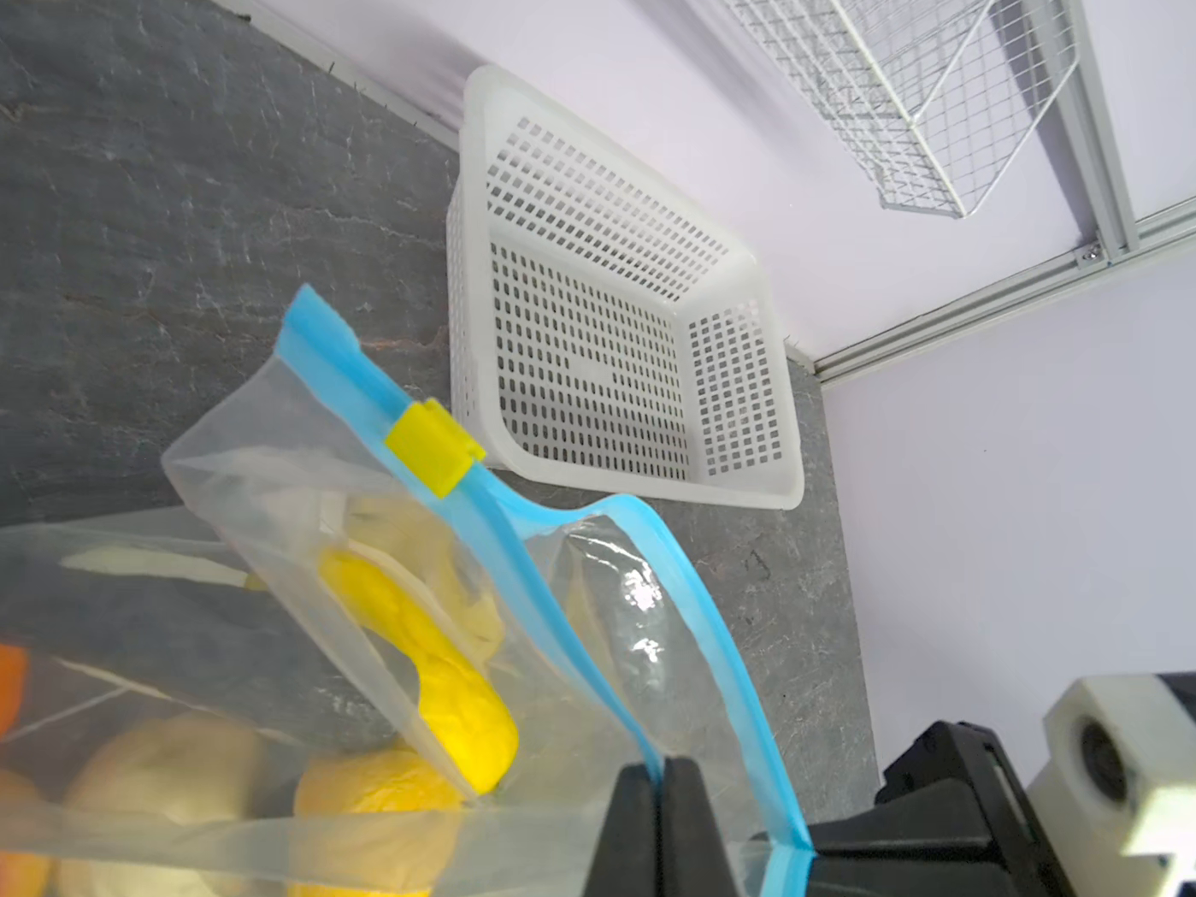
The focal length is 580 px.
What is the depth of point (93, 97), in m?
0.30
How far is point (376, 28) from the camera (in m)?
0.42
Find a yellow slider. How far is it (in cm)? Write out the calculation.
Location: (433, 445)
Edge pixels: (402, 414), (464, 477)
Size in the image = sqrt((464 - 402)^2 + (477 - 414)^2) = 88 px
True size: about 1.4 cm
Depth = focal length * true size / size in the image = 580 * 1.4 / 88 = 9.2 cm
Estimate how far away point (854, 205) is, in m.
0.62
